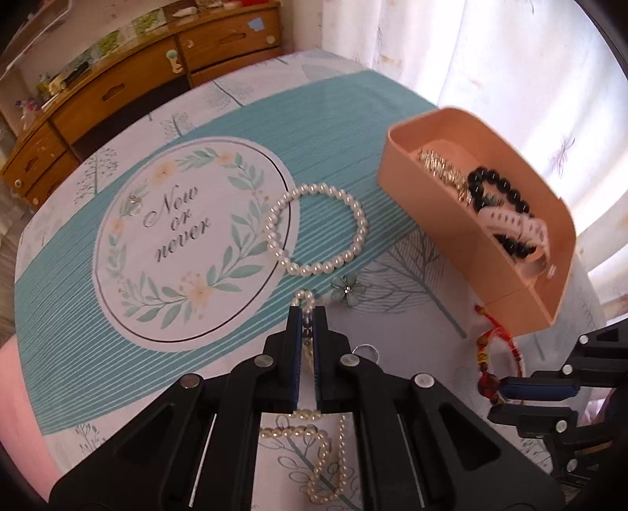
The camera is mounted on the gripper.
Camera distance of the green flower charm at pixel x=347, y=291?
The green flower charm at pixel x=347, y=291 sits about 0.149 m away.

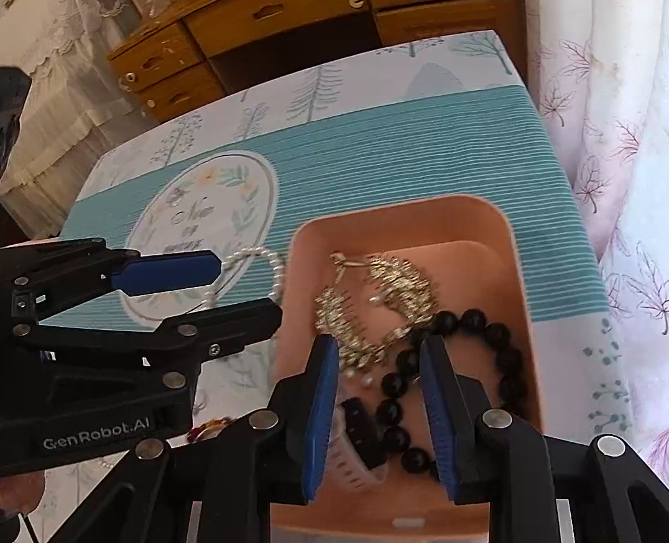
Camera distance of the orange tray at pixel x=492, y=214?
The orange tray at pixel x=492, y=214 sits about 0.198 m away.

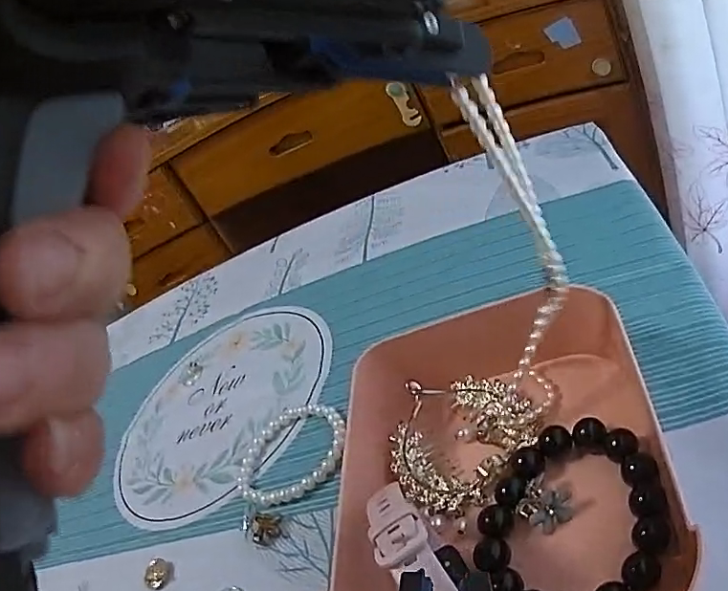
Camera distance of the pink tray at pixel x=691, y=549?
The pink tray at pixel x=691, y=549 sits about 0.148 m away.

